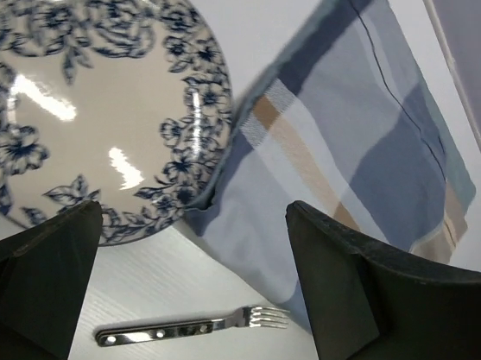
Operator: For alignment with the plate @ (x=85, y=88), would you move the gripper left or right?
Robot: Left.
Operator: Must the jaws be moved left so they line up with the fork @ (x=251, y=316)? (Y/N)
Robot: N.
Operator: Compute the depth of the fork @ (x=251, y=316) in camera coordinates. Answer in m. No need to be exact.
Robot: 0.38m.
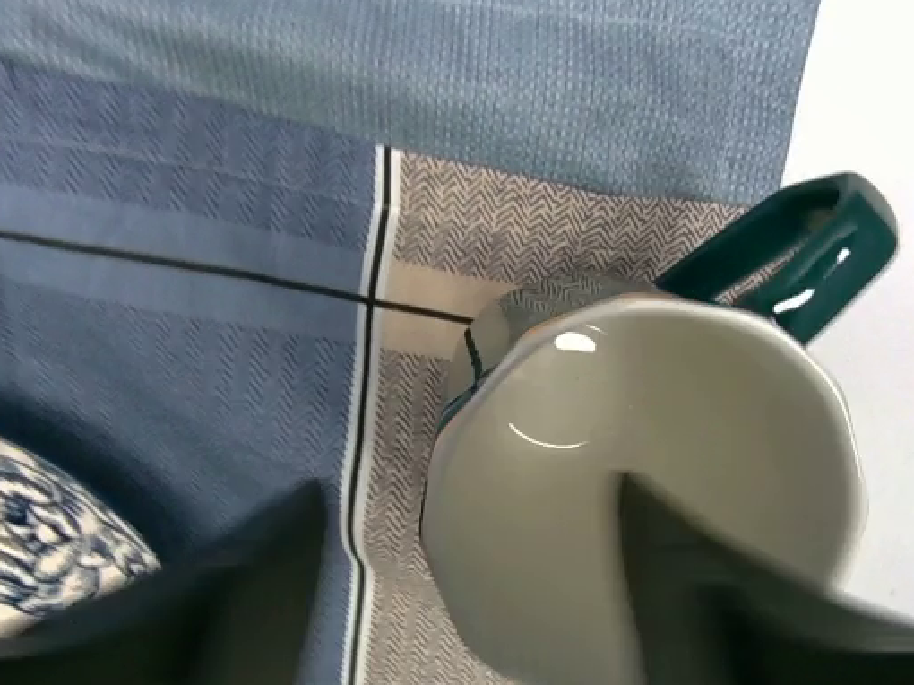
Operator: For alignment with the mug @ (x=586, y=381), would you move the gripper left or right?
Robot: Right.
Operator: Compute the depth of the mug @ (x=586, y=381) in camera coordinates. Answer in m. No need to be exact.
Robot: 0.23m.
